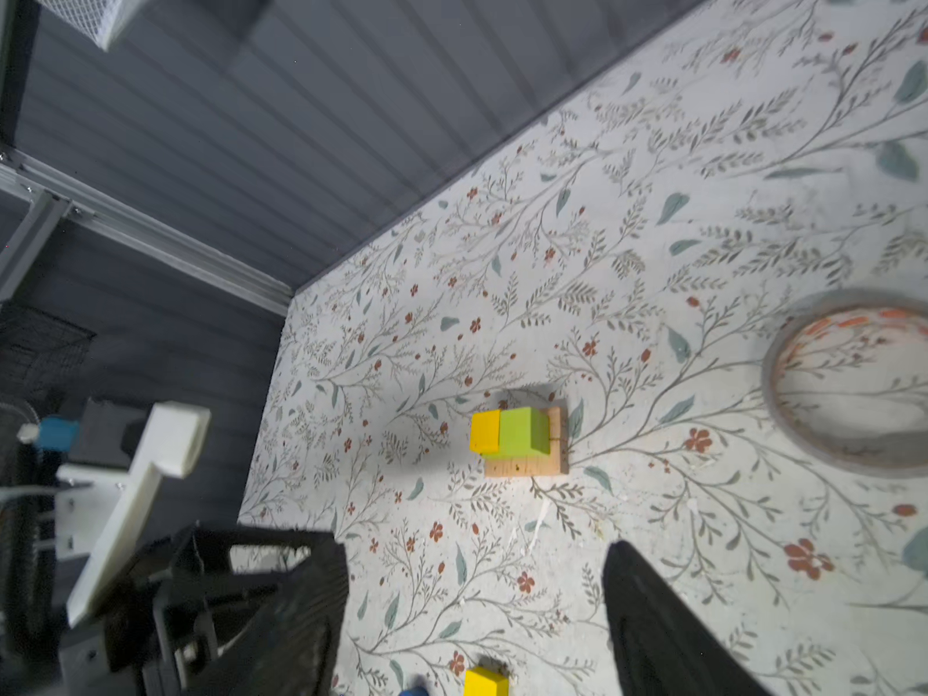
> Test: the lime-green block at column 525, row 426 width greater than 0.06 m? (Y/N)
N
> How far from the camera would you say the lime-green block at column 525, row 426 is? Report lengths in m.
0.299 m
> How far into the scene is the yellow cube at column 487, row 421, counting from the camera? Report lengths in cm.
32.4 cm
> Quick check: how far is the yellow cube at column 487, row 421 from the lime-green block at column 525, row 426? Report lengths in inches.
1.5 in
